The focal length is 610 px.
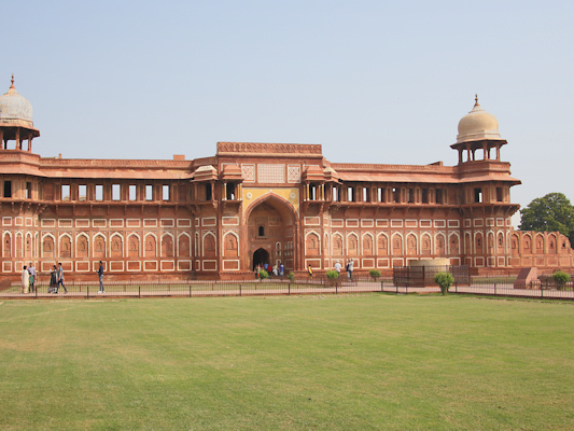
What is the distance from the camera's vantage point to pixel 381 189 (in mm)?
44762

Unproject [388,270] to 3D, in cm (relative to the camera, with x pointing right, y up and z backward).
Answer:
(728, -399, -4392)

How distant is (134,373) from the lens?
8625mm

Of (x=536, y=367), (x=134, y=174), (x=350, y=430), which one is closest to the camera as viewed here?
(x=350, y=430)

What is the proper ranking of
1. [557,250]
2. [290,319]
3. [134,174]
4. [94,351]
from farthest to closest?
[557,250] → [134,174] → [290,319] → [94,351]

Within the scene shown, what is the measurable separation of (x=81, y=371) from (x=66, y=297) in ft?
54.7

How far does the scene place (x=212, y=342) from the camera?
11.5 meters

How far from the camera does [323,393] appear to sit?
7.43 meters

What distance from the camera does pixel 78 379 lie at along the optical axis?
27.0ft

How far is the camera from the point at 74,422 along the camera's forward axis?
6342mm

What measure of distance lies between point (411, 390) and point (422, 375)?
89 cm

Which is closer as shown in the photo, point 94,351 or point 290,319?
point 94,351

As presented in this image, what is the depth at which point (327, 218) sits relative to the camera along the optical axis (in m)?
41.8

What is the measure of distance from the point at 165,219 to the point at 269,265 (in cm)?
783

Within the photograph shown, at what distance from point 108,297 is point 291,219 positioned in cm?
1823

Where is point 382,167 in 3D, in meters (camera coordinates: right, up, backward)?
(7.02, 3.51, -44.76)

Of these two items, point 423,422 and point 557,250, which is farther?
point 557,250

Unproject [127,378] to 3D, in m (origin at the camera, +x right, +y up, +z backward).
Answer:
(-2.18, -2.23, -8.28)

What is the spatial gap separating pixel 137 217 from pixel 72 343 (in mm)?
29703

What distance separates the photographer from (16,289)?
31012mm

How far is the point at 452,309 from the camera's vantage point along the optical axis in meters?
17.7

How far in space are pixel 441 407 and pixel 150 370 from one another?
4233mm

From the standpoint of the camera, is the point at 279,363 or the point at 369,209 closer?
the point at 279,363
